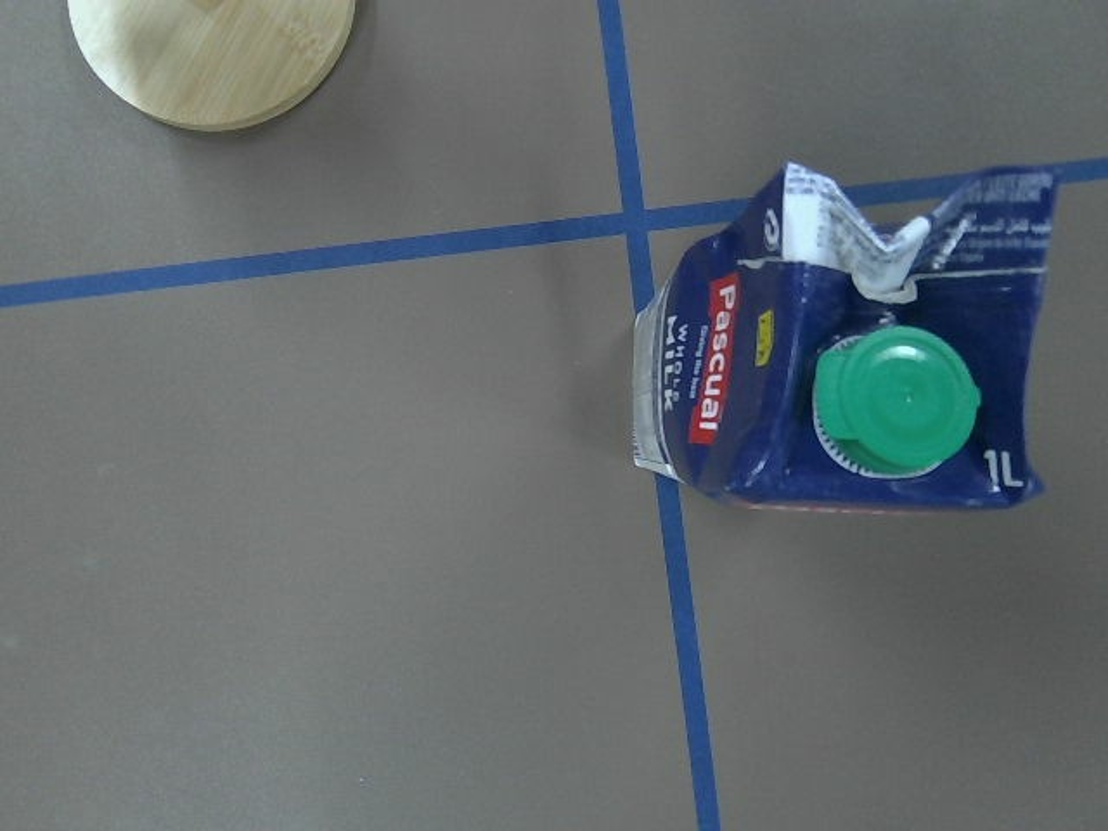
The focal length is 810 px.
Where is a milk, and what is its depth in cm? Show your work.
Location: (857, 392)
Endpoints: (841, 507), (845, 194)
Apparent size = sqrt((845 - 841)^2 + (507 - 194)^2) = 313 px
Actual size ≈ 6.7 cm
Depth = focal length * actual size / apparent size = 810 * 6.7 / 313 = 17.3 cm
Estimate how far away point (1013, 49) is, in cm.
37.0
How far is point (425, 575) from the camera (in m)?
0.364
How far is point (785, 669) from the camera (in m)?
0.364
